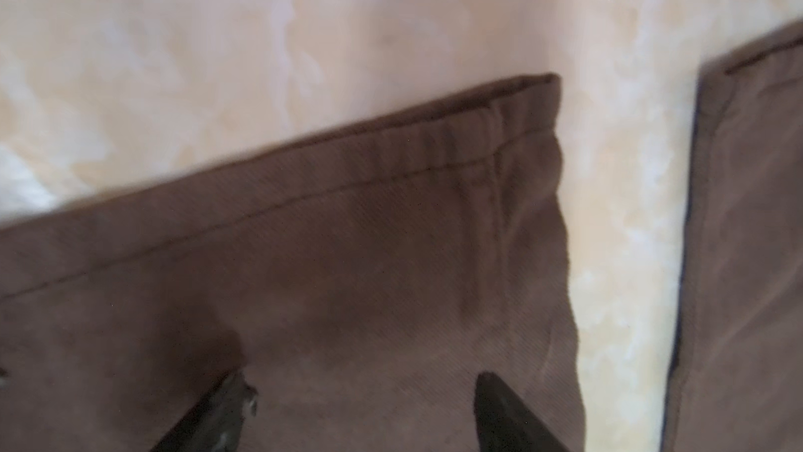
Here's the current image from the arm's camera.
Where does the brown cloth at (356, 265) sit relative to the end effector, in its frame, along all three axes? Go 0.0 cm to the left, 2.6 cm up and 2.0 cm forward.
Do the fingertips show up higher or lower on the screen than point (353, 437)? The fingertips are higher in the image.
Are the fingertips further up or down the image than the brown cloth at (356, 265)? In the image, the fingertips appear further down.
